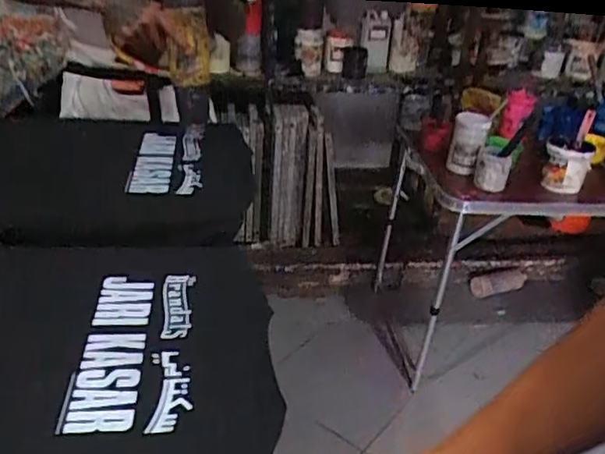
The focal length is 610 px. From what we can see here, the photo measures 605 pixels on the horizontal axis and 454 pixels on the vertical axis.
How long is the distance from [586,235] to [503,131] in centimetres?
80.0

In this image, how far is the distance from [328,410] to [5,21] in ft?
4.265

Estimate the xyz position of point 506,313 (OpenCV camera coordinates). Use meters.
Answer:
(0.756, 0.322, 2.277)

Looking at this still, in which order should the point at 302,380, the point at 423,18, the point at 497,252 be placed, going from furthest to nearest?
1. the point at 497,252
2. the point at 423,18
3. the point at 302,380

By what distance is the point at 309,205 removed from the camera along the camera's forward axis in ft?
7.330

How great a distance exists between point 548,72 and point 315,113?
33.15 inches

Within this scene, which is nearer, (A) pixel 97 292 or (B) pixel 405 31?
(A) pixel 97 292

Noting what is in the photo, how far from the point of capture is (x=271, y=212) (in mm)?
2076

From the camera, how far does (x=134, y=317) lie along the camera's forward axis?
0.718 metres

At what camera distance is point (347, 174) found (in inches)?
111.45

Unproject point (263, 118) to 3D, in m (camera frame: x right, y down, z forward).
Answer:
(-0.105, -0.295, 1.678)

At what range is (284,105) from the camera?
69.52 inches

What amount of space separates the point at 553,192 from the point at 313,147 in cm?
78.6

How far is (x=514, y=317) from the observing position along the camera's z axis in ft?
7.439

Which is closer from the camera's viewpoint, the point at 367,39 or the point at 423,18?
the point at 367,39

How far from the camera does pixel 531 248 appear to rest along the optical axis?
242.5cm

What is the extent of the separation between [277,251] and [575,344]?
72.51 inches

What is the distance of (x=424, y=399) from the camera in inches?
75.32

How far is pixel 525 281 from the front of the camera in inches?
91.32

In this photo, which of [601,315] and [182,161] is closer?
[601,315]

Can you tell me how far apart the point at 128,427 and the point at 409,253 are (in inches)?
81.04

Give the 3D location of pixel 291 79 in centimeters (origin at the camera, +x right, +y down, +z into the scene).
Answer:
(-3.2, -42.0, 174.6)

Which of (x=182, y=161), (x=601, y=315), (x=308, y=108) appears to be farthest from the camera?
(x=308, y=108)
